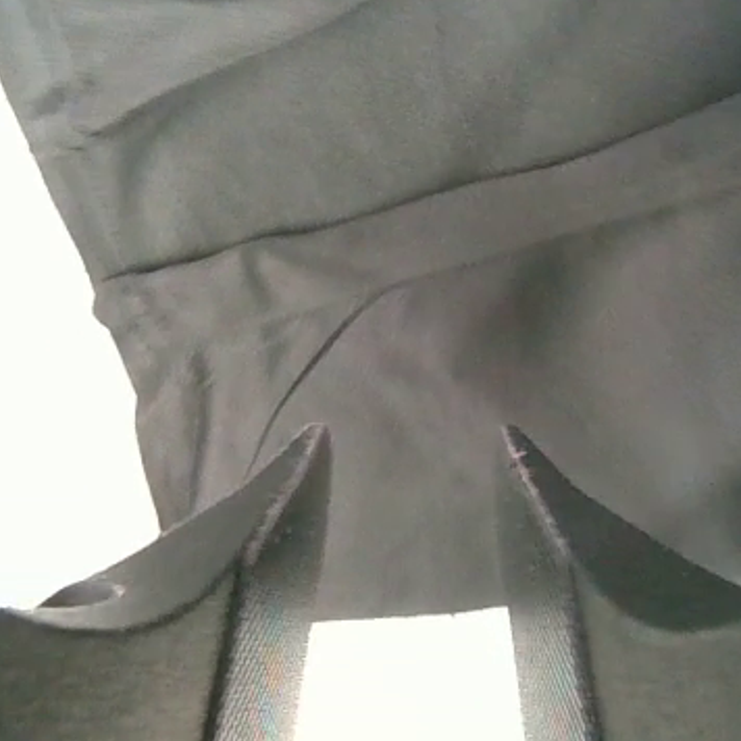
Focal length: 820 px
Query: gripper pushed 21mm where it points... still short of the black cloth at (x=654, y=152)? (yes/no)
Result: yes
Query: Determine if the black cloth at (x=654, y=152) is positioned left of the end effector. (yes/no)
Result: no
